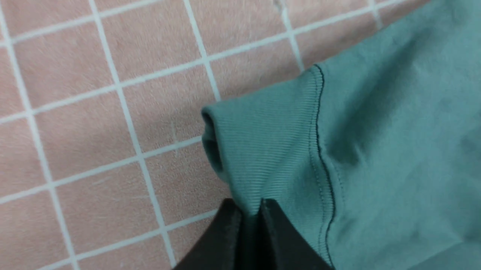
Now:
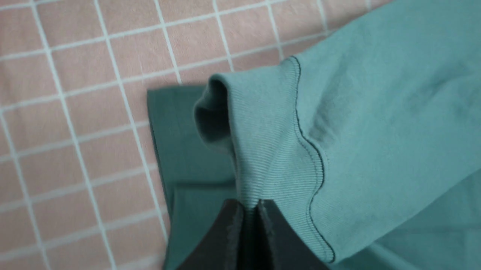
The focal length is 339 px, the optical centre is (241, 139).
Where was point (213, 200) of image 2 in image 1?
out of view
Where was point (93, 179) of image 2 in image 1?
out of view
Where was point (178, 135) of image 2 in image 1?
hidden
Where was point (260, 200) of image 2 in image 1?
on the gripper
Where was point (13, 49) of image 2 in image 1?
out of view
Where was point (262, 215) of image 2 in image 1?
on the gripper
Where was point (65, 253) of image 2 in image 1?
out of view
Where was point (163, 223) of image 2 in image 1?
out of view
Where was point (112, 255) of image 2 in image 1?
out of view
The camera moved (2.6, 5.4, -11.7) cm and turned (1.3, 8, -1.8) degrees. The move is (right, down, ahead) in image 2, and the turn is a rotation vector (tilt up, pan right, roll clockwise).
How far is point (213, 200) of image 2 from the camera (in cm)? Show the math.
Same point in image 1: out of view, so can't triangulate
Estimated depth ≈ 28.8 cm
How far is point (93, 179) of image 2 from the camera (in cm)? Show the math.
Same point in image 1: out of view, so can't triangulate
Estimated depth ≈ 27.2 cm
